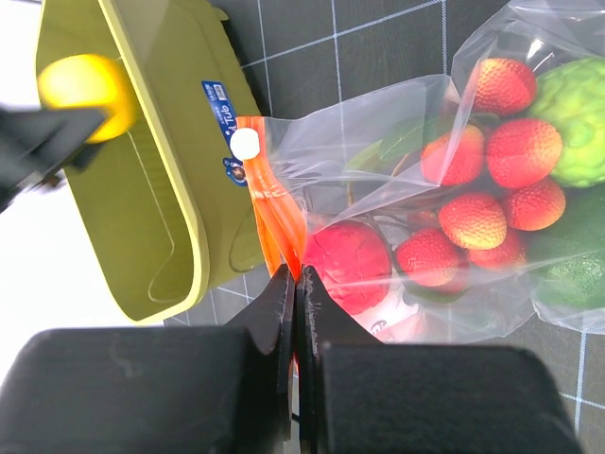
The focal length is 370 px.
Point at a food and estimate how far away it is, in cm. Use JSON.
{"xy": [501, 152], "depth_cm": 26.6}
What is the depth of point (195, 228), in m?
0.307
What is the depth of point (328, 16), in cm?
36.2
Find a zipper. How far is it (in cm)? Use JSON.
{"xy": [267, 213], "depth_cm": 13.6}
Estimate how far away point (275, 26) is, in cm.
41.0
